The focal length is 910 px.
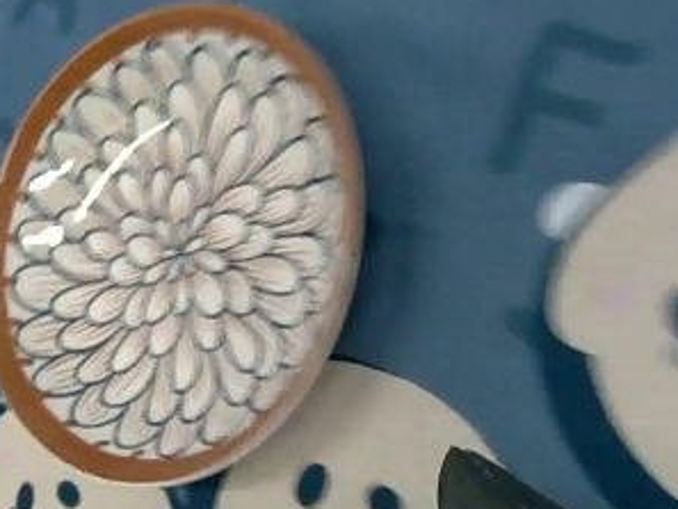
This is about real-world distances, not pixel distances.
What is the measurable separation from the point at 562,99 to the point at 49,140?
0.232 meters

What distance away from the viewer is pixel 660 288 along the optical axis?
0.999 feet

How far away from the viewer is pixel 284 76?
36.6 centimetres

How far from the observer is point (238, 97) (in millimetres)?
387

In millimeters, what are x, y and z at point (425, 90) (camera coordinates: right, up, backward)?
(32, 62, -359)

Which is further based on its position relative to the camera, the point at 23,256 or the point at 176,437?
the point at 23,256

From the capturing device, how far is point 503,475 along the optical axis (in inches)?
5.17

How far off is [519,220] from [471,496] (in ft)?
0.680

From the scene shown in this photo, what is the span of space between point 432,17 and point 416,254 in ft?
0.304

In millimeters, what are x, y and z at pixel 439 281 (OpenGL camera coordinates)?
(36, -11, -341)

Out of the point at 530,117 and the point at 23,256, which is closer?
the point at 530,117

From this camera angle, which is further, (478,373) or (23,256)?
(23,256)

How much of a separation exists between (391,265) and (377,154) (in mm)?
45

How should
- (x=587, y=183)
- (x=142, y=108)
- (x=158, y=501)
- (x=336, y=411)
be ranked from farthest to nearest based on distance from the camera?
(x=142, y=108), (x=158, y=501), (x=336, y=411), (x=587, y=183)

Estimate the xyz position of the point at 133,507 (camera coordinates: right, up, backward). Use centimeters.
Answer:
(-9.2, -11.3, -38.8)

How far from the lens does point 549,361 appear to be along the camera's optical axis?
316 mm

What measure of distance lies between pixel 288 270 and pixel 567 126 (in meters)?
0.115

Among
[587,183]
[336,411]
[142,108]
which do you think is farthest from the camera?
[142,108]

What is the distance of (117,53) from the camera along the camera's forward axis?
0.410m

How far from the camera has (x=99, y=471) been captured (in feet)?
1.196

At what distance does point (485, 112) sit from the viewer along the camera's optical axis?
34.6 cm

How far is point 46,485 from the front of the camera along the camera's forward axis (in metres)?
0.416

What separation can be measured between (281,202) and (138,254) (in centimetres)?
7.9
